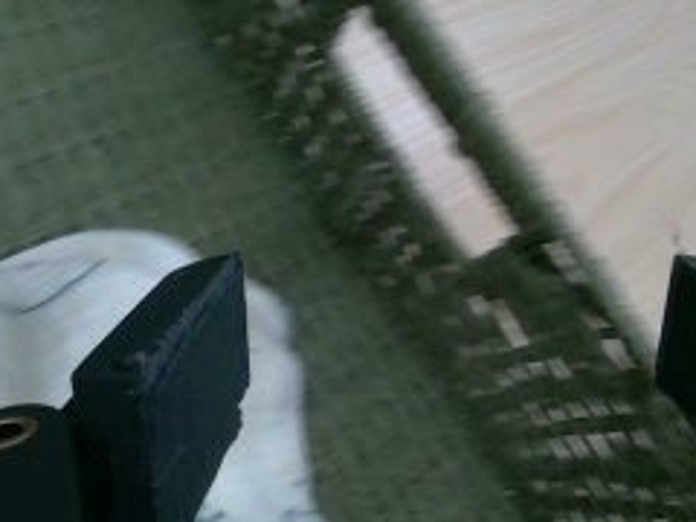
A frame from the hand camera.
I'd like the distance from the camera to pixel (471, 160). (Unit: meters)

Approx. 0.167 meters

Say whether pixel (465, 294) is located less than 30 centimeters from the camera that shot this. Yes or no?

Yes

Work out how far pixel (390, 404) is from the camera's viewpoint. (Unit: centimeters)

Approx. 24.4 centimeters

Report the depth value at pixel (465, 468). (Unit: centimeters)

Approx. 24.5 centimeters

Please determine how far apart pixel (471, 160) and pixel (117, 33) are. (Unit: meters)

Approx. 0.166 meters

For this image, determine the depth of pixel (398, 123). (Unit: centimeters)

Approx. 29.7 centimeters

